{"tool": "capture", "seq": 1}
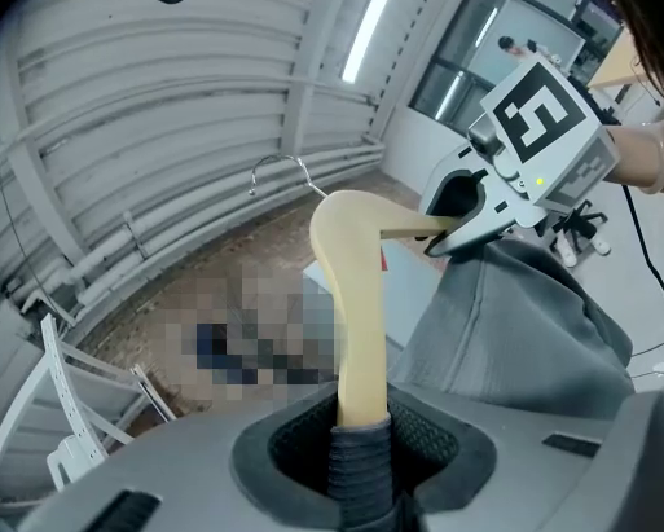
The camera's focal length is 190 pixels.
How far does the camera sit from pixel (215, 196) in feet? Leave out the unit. 4.4
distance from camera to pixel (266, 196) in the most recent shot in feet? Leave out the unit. 5.7
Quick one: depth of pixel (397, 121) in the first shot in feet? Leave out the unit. 9.5
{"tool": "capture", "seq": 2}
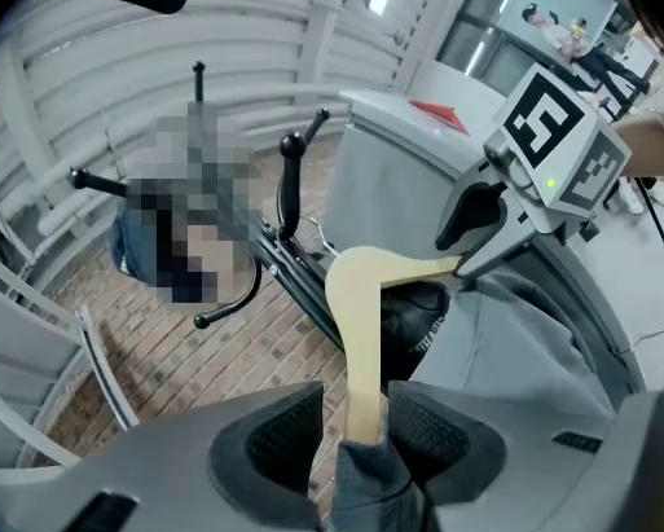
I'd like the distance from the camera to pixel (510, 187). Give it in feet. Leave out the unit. 0.4
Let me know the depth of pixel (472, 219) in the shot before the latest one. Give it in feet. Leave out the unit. 0.5
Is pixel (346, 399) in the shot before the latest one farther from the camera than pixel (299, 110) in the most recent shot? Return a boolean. false
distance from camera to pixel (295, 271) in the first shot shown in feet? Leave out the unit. 5.0
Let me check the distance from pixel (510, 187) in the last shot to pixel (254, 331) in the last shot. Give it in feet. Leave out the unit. 2.4
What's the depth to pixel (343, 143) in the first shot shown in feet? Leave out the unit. 9.3
